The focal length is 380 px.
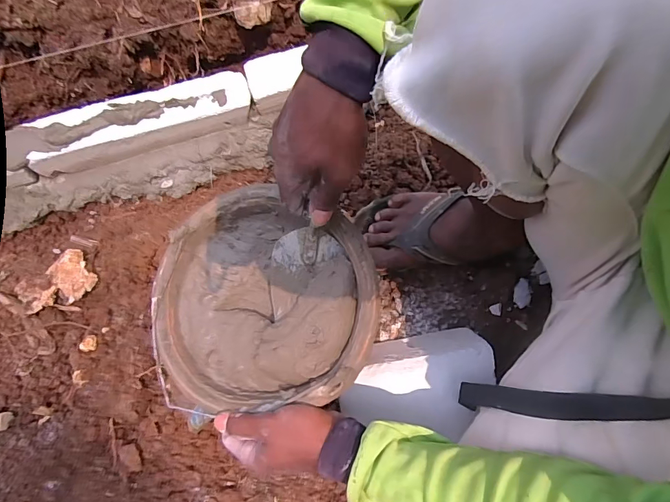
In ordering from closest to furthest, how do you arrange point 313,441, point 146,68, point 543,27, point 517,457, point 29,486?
point 543,27, point 517,457, point 313,441, point 29,486, point 146,68

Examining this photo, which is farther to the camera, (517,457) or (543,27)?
(517,457)

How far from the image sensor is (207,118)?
0.680 metres

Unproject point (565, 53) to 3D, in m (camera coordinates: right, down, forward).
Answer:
(0.090, -0.077, 0.151)

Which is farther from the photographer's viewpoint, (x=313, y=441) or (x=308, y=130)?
(x=313, y=441)

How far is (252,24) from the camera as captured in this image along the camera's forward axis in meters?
0.637

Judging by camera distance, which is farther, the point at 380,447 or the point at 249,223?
the point at 249,223

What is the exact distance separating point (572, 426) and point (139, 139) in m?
0.736

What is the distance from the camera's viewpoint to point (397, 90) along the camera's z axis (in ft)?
0.670

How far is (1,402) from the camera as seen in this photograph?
0.590 meters

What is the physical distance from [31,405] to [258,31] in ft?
2.346

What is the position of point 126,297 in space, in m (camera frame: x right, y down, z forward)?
(-0.315, 0.071, 0.580)

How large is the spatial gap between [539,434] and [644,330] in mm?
127

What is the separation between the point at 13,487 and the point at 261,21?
0.813 m

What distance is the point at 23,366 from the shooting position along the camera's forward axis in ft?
1.947

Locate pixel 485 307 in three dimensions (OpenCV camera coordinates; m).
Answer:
(0.217, 0.082, 0.555)

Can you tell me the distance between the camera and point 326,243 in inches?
16.35

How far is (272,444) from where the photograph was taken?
35.9 cm

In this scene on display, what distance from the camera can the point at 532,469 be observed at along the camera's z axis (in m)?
0.304

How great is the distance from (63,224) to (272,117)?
45.1 centimetres

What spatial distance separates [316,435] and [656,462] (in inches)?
11.11

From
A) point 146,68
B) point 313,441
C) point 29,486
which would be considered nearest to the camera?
point 313,441

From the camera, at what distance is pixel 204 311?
0.459 meters
